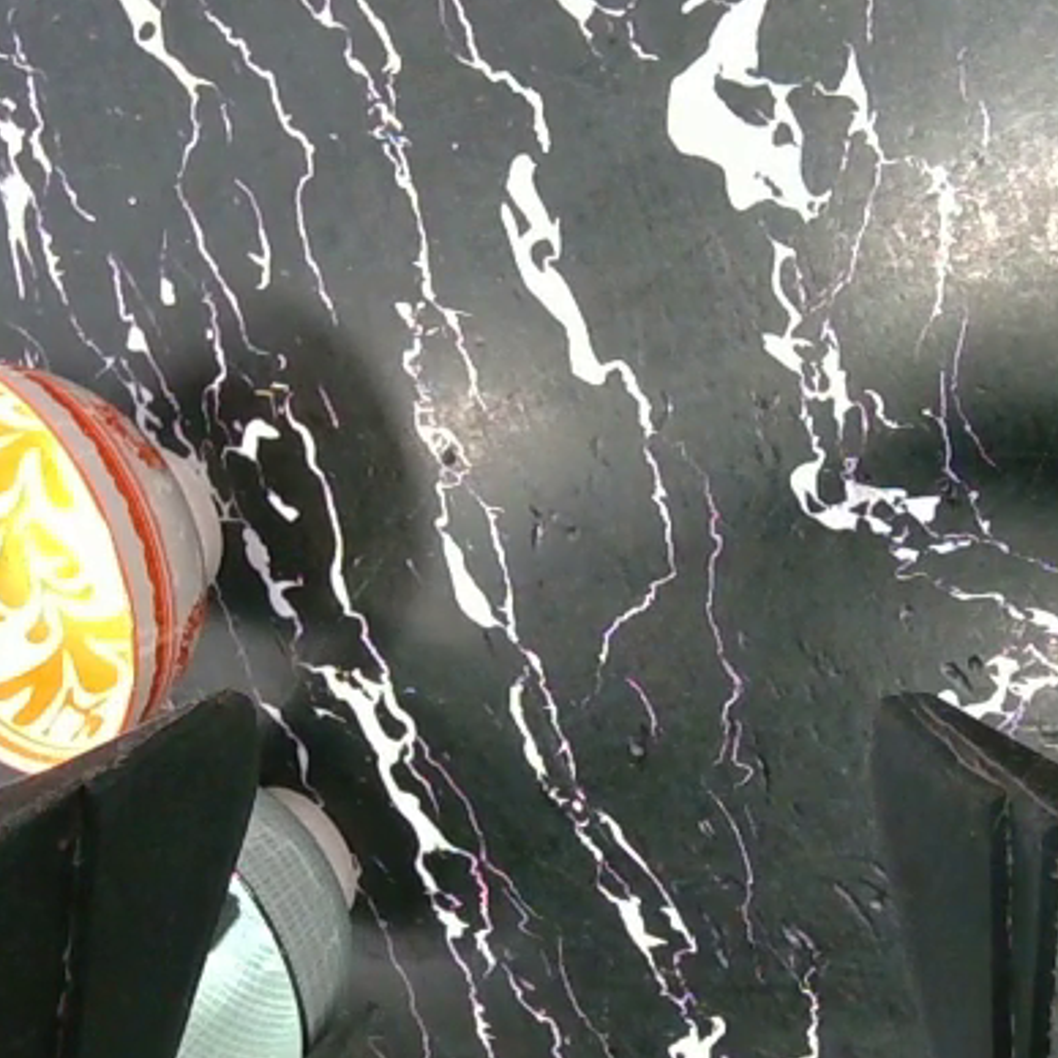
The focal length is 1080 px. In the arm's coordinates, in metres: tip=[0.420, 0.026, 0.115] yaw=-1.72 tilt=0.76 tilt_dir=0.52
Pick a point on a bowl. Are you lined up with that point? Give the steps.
Bowl: pixel (39, 543)
Spot straight below the gripper: (805, 546)
Error right in the picture ≈ -0.218 m
Error up in the picture ≈ -0.022 m
Picture right, in the arm's axes = (cos(yaw), sin(yaw)) = (cos(-1.72), sin(-1.72)) = (-0.149, -0.989)
Picture up, in the arm's axes = (-sin(yaw), cos(yaw)) = (0.989, -0.149)
Move = error right × picture right + error up × picture up = -0.218 × (-0.149, -0.989) + (-0.022) × (0.989, -0.149) = (0.011, 0.219) m
Goal = tip + move = (0.420, 0.026) + (0.011, 0.219) = (0.431, 0.245) m
Length of the move = √(0.011² + 0.219²) = 0.219 m
Lined up (within 0.02 m)? 0.219 ≥ 0.02, so no
